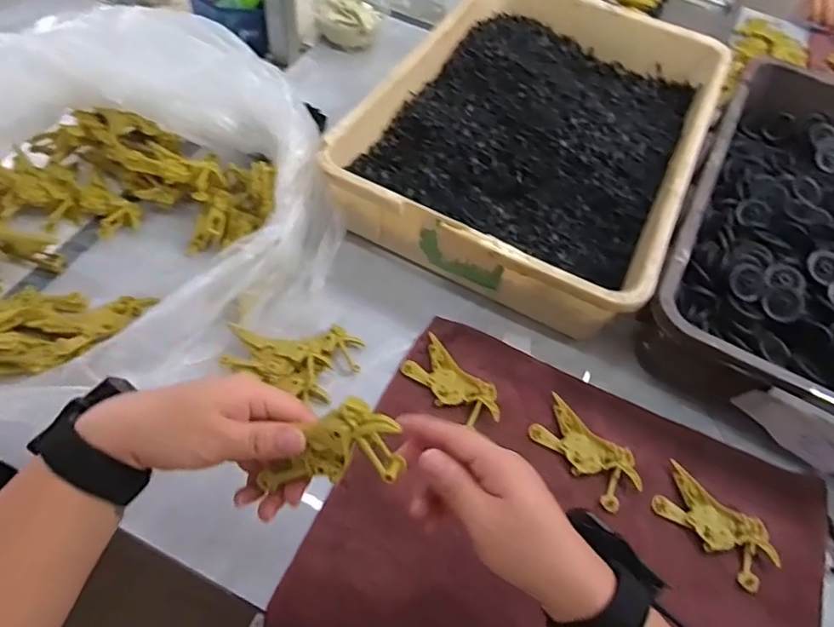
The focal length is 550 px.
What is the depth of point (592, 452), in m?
0.503
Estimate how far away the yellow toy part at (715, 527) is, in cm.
48.1
